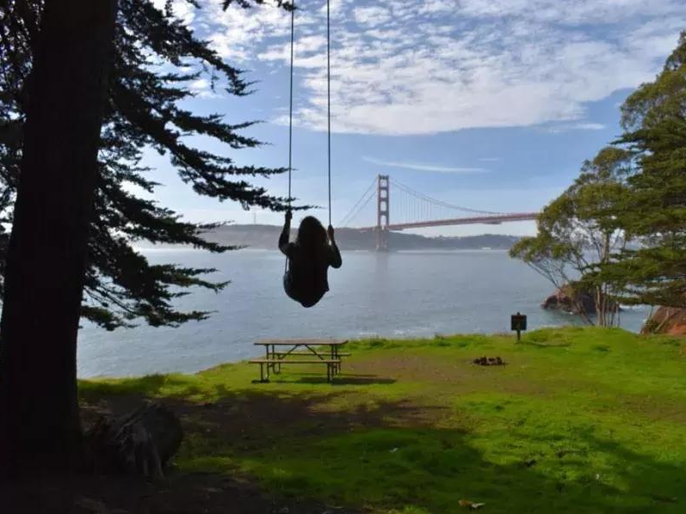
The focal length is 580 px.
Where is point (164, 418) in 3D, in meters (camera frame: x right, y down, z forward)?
(-1.38, 1.25, 4.45)

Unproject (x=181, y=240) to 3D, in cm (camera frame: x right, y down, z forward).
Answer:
(-251, -26, 891)

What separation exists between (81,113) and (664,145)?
39.3 ft

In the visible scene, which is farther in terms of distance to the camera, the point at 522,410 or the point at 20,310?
the point at 522,410

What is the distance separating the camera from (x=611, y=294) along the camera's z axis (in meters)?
15.4

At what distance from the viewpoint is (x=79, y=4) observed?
3806 mm

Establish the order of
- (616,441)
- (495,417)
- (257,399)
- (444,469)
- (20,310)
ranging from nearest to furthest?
(20,310) → (444,469) → (616,441) → (495,417) → (257,399)

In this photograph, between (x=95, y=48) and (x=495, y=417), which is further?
(x=495, y=417)

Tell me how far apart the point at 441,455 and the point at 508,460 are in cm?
57

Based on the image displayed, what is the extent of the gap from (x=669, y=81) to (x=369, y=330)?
15004 mm

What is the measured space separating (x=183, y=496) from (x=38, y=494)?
865mm

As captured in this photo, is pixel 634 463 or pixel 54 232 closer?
pixel 54 232

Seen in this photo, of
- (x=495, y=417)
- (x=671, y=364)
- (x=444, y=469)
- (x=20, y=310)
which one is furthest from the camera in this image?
(x=671, y=364)

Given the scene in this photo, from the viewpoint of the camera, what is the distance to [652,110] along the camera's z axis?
17.9 meters

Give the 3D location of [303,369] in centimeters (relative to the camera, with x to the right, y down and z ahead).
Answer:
(-85, 241, 1236)

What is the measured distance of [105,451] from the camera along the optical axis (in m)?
3.87

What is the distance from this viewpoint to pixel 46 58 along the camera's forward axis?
3782 mm

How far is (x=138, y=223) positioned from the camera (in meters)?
8.31

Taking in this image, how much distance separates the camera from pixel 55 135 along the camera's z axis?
12.2 feet

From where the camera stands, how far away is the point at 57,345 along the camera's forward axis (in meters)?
3.65

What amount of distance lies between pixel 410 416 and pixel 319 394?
225 centimetres

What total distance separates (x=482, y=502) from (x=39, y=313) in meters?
3.16

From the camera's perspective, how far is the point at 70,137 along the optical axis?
375 cm
